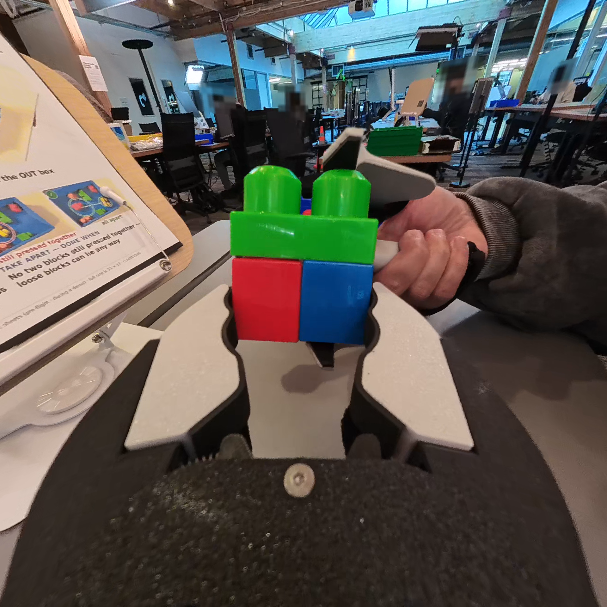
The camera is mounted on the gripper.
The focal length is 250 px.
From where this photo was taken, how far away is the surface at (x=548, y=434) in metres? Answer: 0.229
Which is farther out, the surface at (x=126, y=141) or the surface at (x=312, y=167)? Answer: surface at (x=312, y=167)
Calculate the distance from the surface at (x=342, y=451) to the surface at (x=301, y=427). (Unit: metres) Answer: 0.044
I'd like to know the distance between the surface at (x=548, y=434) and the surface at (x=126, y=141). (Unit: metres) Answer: 3.095
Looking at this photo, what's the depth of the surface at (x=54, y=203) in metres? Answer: 0.220
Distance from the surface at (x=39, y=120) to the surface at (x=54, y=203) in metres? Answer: 0.081
